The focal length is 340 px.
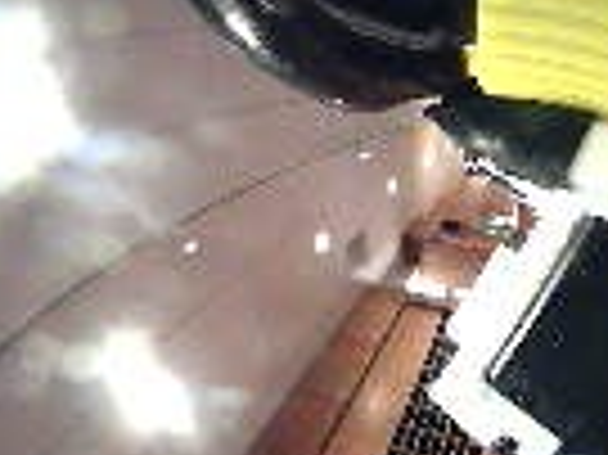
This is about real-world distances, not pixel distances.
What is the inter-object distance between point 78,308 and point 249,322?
144.8 centimetres

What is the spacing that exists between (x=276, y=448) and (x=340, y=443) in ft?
1.990

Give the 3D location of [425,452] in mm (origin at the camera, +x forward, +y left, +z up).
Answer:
(2484, -1065, -2019)

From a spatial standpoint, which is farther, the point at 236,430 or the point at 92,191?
the point at 236,430

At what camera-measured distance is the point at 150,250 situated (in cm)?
212.7

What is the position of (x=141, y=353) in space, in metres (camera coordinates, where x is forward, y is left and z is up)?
(2.029, 1.070, -0.730)

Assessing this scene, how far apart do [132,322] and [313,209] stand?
206.0cm

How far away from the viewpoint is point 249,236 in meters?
2.855

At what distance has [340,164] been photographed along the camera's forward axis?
3889 mm

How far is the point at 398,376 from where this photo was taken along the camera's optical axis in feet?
10.909

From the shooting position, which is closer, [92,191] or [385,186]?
[92,191]

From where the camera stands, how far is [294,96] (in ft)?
10.382

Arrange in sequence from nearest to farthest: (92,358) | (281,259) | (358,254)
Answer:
1. (92,358)
2. (281,259)
3. (358,254)

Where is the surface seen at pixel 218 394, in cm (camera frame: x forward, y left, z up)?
(254.3, 74.6, -129.0)

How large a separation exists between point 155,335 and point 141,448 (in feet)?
2.582

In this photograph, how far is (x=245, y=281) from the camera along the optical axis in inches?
111.16

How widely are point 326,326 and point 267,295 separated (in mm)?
1166

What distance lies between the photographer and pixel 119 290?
6.356 feet

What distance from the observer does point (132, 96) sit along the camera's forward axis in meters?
1.970

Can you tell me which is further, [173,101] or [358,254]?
[358,254]

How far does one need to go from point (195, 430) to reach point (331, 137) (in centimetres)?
305.5

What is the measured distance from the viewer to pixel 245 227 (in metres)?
2.794

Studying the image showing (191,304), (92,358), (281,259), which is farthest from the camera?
(281,259)
